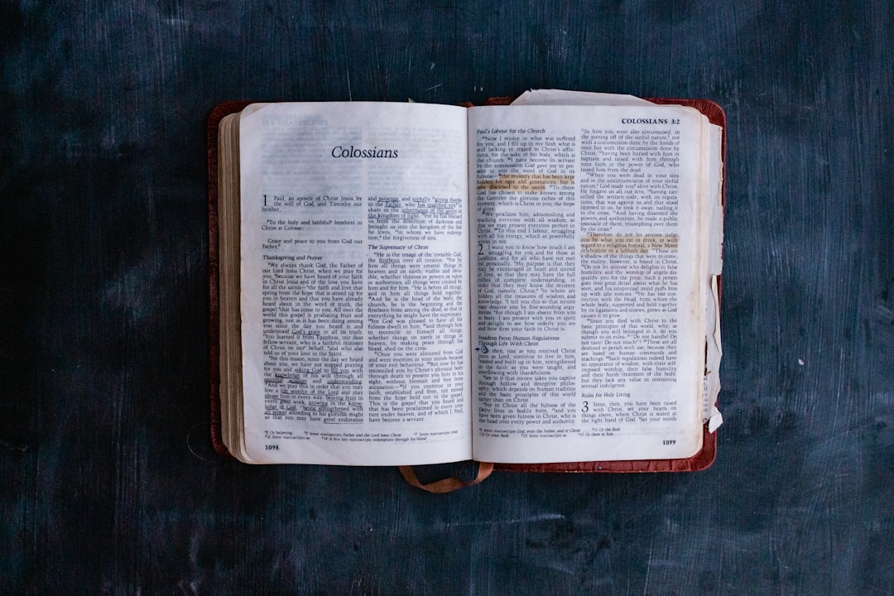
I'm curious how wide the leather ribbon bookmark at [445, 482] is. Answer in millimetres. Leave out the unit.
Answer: 8
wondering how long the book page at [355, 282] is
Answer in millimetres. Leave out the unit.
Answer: 205
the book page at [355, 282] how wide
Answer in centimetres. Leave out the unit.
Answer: 12.8
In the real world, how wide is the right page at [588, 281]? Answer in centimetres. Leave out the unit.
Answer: 13.5
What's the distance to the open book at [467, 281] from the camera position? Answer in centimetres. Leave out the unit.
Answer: 41.7
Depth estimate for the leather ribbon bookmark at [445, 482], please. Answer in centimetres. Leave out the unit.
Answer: 43.0
